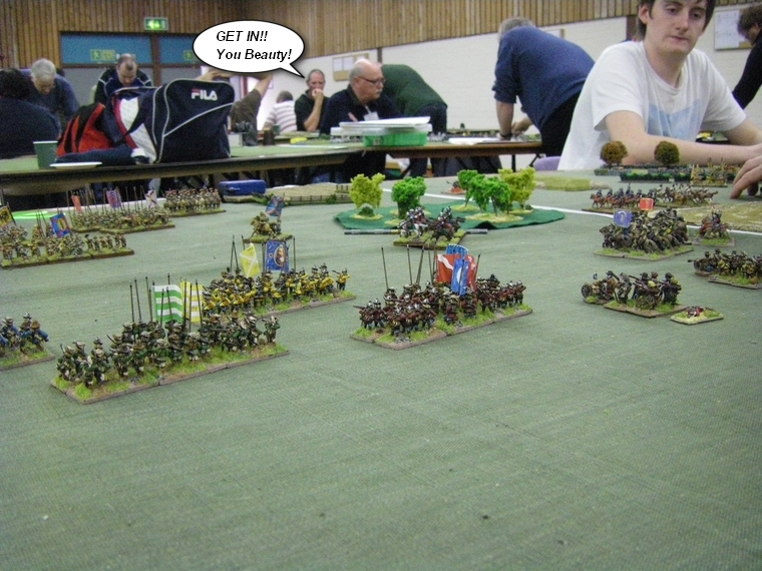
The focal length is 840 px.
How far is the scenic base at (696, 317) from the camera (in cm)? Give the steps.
Edges: (670, 320), (717, 311)
True size ≈ 3.0 cm
Size in pixels = √((717 − 670)² + (320 − 311)²) = 48 px
Distance = focal length × true size ÷ size in pixels = 840 × 3.0 ÷ 48 = 52.5 cm
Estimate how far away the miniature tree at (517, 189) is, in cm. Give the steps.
Edges: (522, 168), (521, 208)
True size ≈ 5.0 cm
Size in pixels = √((522 − 521)² + (208 − 168)²) = 40 px
Distance = focal length × true size ÷ size in pixels = 840 × 5.0 ÷ 40 = 105.0 cm
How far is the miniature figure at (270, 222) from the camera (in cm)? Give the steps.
Edges: (272, 196), (272, 239)
True size ≈ 4.5 cm
Size in pixels = 239 − 196 = 43 px
Distance = focal length × true size ÷ size in pixels = 840 × 4.5 ÷ 43 = 87.9 cm
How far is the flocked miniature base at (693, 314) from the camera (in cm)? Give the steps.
Edges: (670, 320), (717, 311)
True size ≈ 3.0 cm
Size in pixels = √((717 − 670)² + (320 − 311)²) = 48 px
Distance = focal length × true size ÷ size in pixels = 840 × 3.0 ÷ 48 = 52.5 cm
